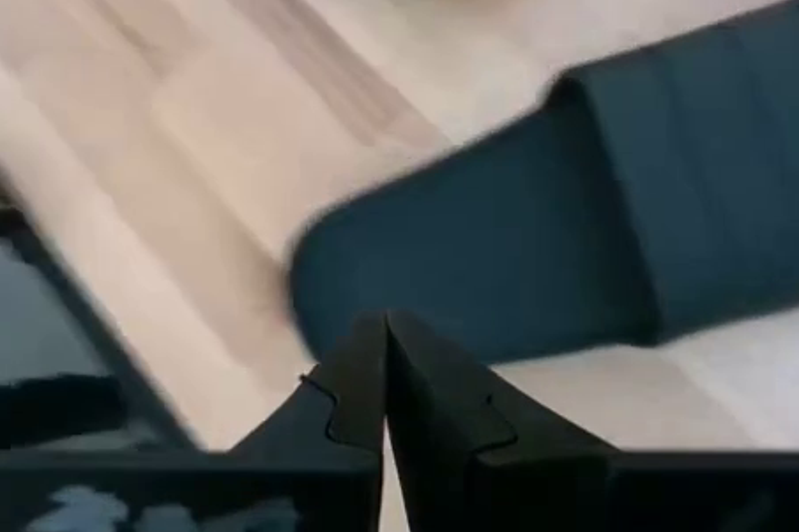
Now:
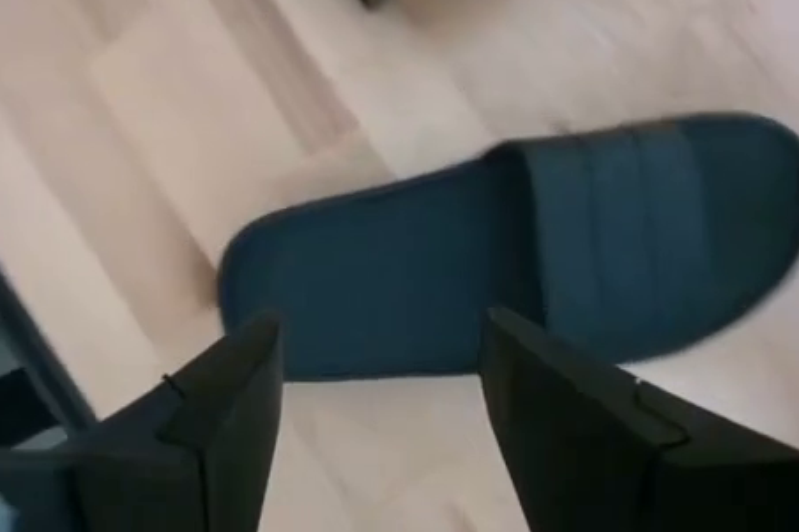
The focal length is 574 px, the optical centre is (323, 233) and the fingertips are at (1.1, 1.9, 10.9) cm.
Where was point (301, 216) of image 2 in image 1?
[361, 205]
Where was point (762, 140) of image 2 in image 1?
out of view
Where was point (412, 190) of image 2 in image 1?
[474, 155]
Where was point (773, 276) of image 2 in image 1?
out of view
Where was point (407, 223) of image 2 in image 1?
[475, 192]
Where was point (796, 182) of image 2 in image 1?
out of view
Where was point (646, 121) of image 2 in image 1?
[743, 13]
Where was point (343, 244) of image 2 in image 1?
[410, 226]
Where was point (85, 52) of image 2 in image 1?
[147, 95]
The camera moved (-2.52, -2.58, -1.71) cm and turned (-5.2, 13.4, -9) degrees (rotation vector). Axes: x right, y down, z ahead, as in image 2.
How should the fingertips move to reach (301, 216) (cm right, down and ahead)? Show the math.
Match in image 1: (361, 205)
Lens distortion: small
With the camera's turn undone = (361, 205) rotated by (5.2, -13.4, 9) degrees = (234, 148)
Disparity in y = 148 − 216 = -68 px
Pixels from centre = 148 − 233 = -85 px
Depth = (focal length × move down − pixels from centre × move ahead) / disparity = (574 × (-2.58) − (-85) × (-1.71)) / (-68) = (-1480.92 − 145.35) / (-68) = -1626.27 / (-68) = 23.9 cm
Right of the camera = (x − centre x) × depth / focal length = (301 − 323) × 23.9 / 574 = -0.9 cm
Down from the camera = (y − centre y) × depth / focal length = (216 − 233) × 23.9 / 574 = -0.7 cm
Offset = (right, down, depth) − fingertips = (-0.9, -0.7, 23.9) − (1.1, 1.9, 10.9) = (-2.0, -2.6, 13.0) cm
Would the fingertips close on that exact spot? no
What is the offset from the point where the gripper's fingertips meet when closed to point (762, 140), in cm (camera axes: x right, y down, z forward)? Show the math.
Match in image 1: out of view, so can't triangulate
Depth ≈ 21.9 cm
Right of the camera ≈ 17.0 cm
Down from the camera ≈ -3.6 cm
Offset = (right, down, depth) − fingertips = (17.0, -3.6, 21.9) − (1.1, 1.9, 10.9) = (15.9, -5.5, 11.0) cm
Would the fingertips close on that exact spot? no
